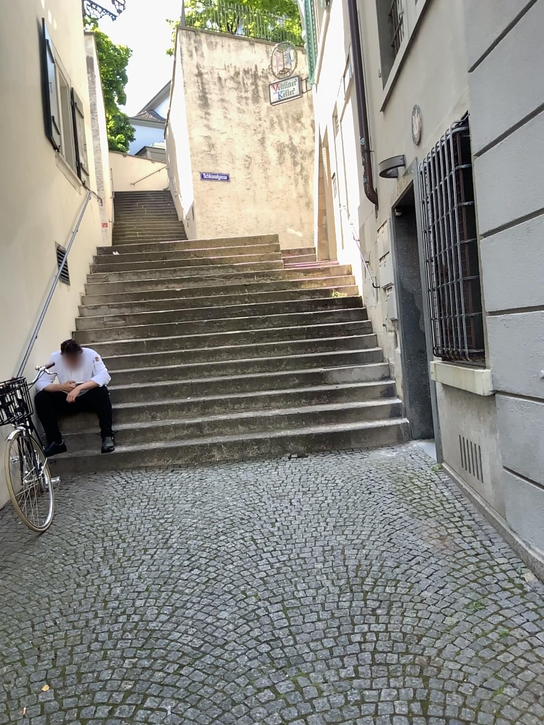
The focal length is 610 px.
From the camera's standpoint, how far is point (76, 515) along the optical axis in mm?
4184

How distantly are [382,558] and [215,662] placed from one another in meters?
1.12

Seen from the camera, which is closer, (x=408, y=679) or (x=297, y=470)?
(x=408, y=679)

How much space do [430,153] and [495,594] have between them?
2.56m

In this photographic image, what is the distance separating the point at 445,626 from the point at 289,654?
653 mm

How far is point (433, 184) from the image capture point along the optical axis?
371 centimetres

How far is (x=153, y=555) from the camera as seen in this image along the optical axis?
11.4 feet

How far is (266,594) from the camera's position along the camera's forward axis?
2.90 meters

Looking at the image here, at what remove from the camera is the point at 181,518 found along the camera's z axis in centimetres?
400

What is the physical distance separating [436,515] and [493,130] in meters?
2.16

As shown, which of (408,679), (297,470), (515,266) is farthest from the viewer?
(297,470)

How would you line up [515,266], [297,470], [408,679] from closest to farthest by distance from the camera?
[408,679]
[515,266]
[297,470]

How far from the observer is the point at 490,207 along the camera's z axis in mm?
2928

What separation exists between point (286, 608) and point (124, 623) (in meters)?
0.74

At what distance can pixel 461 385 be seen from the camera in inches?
142

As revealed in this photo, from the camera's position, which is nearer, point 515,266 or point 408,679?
point 408,679

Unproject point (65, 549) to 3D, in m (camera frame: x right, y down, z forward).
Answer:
(-1.25, 1.13, 3.63)

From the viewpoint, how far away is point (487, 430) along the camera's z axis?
3.33m

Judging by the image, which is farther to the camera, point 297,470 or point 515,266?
point 297,470

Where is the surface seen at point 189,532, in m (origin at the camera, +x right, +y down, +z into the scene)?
(-0.52, 1.07, 3.75)

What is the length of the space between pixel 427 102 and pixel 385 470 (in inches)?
103

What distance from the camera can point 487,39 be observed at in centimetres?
283

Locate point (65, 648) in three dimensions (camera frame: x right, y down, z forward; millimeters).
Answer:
(-884, 1226, 2574)
